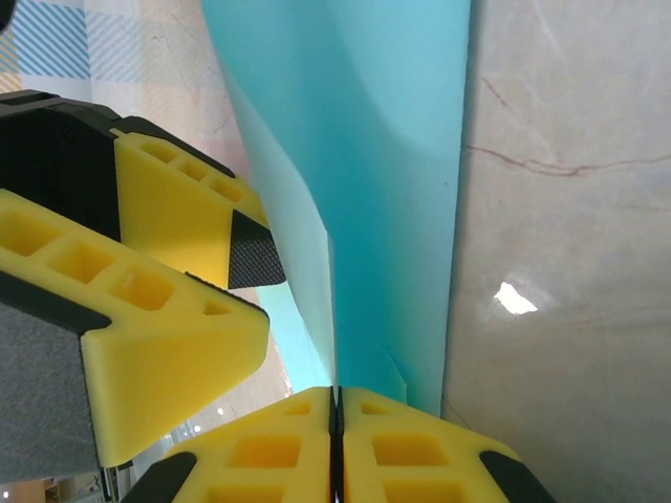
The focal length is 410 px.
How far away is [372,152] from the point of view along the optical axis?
8.9cm

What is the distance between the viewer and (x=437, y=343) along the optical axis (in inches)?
3.25

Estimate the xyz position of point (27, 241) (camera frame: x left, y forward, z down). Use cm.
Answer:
(5.9, 7.9, -0.2)

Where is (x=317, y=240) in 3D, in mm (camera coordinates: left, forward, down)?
(4, 110, -3)

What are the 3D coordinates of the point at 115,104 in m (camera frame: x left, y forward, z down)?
(0.203, 0.386, -0.141)

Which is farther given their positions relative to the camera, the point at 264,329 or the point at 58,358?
the point at 264,329

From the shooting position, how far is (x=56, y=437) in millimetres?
77

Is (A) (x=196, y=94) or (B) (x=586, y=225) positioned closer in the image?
(B) (x=586, y=225)

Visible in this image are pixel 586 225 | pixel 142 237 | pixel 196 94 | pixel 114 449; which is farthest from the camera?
pixel 196 94

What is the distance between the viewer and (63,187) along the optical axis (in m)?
0.125

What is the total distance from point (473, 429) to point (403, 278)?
3.2cm

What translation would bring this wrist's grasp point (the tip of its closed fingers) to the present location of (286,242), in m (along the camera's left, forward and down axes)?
(0.015, 0.031, -0.038)

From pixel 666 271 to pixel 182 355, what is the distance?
7.8 cm

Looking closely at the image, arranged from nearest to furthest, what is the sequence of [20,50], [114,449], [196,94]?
1. [114,449]
2. [196,94]
3. [20,50]

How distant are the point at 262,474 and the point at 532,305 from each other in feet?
0.158

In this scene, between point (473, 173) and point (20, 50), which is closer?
point (473, 173)

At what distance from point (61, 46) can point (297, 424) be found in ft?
2.149

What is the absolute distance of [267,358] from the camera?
16.1 cm

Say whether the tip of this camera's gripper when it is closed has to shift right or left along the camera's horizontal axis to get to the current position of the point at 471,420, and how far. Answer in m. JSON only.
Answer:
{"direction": "right", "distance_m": 0.026}

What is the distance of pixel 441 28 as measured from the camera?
70 mm

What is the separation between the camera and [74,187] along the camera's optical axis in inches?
4.90

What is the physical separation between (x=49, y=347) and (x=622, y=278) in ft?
0.285

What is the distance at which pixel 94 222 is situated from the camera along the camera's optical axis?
13.0cm

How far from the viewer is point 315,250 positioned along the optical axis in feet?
0.367

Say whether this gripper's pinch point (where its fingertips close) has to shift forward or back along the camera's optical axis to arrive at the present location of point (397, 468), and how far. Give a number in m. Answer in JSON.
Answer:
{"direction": "back", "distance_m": 0.035}

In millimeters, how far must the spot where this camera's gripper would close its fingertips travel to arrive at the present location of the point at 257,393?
92

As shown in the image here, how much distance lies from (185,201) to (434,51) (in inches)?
3.31
